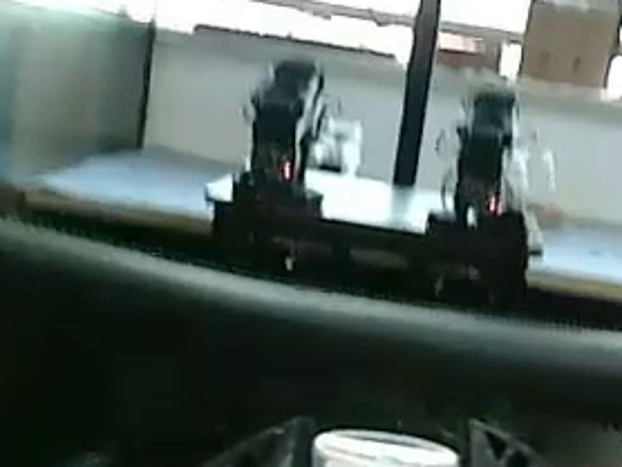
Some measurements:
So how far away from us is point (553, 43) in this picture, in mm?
1927mm.
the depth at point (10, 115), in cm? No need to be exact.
134cm.
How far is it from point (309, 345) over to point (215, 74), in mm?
1590mm.
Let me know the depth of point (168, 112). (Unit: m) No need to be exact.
2.03m.
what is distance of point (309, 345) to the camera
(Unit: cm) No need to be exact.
47cm.
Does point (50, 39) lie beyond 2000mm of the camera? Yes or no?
No.
